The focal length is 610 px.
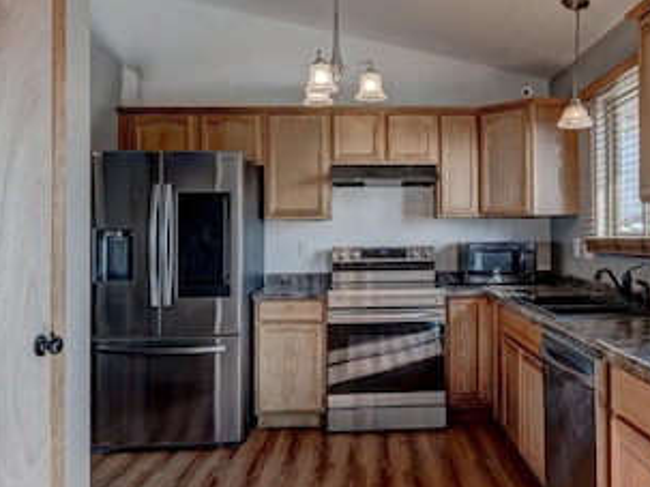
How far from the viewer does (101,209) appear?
372 centimetres

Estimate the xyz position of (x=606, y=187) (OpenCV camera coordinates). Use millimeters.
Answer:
(1684, -334, 3451)

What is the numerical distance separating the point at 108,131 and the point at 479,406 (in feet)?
10.3

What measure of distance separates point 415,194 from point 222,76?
167 cm

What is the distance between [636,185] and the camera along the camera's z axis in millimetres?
3063

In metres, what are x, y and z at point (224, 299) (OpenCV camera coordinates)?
(-0.57, 0.32, 3.74)

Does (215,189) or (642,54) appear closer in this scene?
(642,54)

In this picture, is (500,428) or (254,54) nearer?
(500,428)

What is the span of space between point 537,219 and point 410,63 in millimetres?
1512

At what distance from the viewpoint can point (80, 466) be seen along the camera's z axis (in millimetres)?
2257

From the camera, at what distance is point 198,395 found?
3.75 m

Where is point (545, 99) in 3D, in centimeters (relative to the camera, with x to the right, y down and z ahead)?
(145, -94, 379)

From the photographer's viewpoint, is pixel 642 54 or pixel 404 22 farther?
pixel 404 22

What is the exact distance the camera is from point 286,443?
3.75m

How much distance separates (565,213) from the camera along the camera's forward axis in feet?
12.6

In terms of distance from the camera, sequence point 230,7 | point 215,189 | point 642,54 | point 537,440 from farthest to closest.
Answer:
1. point 230,7
2. point 215,189
3. point 537,440
4. point 642,54

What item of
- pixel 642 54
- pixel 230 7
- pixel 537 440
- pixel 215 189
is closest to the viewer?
pixel 642 54

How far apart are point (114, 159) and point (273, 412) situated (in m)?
1.82

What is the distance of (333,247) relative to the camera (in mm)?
4560

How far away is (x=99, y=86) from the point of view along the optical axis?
14.2 feet

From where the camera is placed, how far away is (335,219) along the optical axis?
4.57 m

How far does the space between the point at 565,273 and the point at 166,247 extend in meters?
2.62

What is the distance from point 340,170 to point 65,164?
233 centimetres
